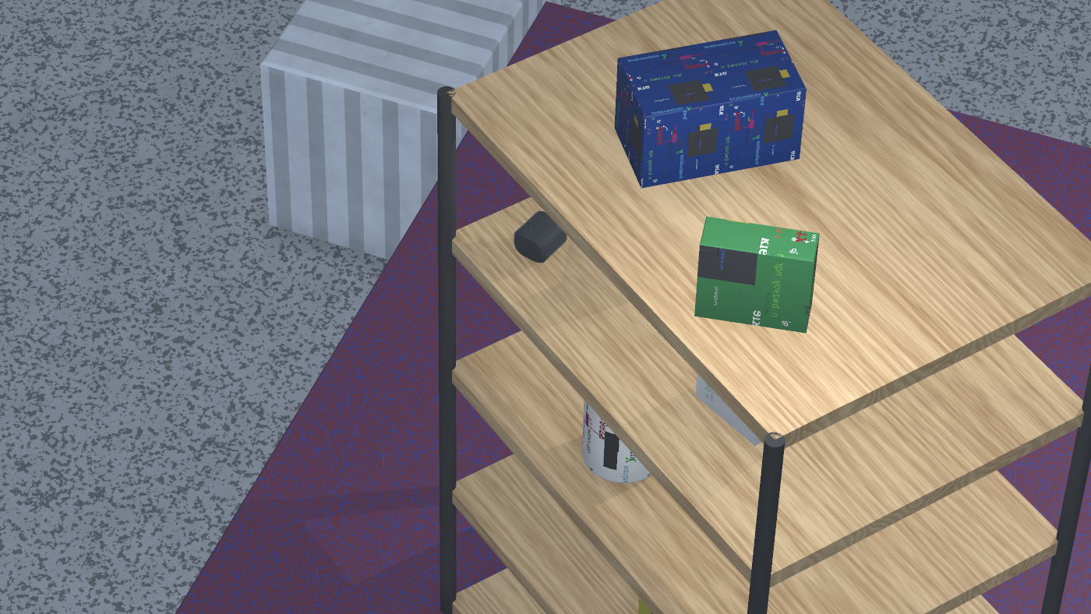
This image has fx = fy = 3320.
camera range gap the surface at [91, 212] over the plug located at [538, 238] = 5.7ft
nearer the camera, the box located at [709, 108] or the surface at [1067, 438] = the box located at [709, 108]
sensor-to-surface at [454, 552] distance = 9.5ft
